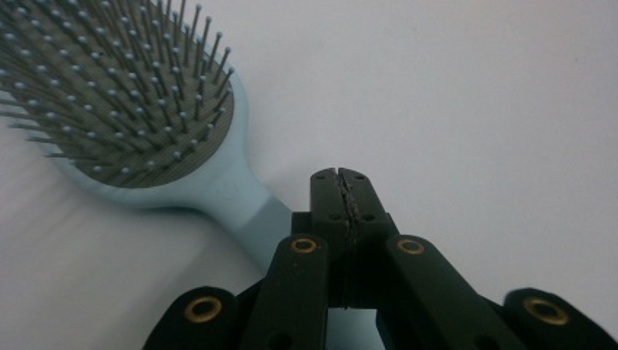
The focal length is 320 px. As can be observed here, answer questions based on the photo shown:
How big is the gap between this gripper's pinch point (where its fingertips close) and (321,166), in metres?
0.031

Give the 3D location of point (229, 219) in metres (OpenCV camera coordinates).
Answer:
(-0.025, 0.014, 0.101)

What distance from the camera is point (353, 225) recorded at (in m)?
0.079

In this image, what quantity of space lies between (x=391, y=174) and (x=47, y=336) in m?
0.142

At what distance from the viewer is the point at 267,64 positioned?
155 mm

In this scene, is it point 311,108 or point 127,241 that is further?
point 311,108

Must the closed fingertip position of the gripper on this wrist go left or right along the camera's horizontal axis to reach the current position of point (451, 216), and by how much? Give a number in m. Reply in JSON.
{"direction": "right", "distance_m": 0.056}

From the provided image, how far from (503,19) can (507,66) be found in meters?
0.038

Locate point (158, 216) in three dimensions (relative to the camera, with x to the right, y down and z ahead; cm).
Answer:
(-5.8, 1.6, 12.2)

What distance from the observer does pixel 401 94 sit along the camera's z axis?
16.5 centimetres

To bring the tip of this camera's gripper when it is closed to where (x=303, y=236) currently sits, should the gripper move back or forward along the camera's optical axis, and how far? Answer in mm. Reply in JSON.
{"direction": "back", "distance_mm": 38}

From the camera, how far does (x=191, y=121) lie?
0.321ft

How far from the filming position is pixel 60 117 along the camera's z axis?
87 millimetres

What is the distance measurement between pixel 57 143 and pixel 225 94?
0.162ft

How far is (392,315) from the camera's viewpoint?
0.069 metres

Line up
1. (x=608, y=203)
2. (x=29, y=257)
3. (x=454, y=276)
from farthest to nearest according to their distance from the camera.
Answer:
(x=608, y=203), (x=29, y=257), (x=454, y=276)

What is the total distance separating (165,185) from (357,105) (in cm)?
9.7

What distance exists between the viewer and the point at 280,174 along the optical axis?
13.7 cm

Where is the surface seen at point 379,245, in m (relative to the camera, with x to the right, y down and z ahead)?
(0.017, 0.017, 0.077)

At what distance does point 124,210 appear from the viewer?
0.120 metres

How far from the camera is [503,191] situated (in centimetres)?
15.7

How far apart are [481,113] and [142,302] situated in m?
0.182

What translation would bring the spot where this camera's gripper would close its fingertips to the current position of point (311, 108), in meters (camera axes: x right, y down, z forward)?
(-0.009, -0.039, 0.038)

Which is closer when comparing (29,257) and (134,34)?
(134,34)

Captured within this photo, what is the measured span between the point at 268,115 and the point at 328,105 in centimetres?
3.0

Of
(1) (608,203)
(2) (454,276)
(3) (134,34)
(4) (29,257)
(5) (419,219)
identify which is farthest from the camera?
(1) (608,203)

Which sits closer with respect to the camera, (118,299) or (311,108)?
(118,299)
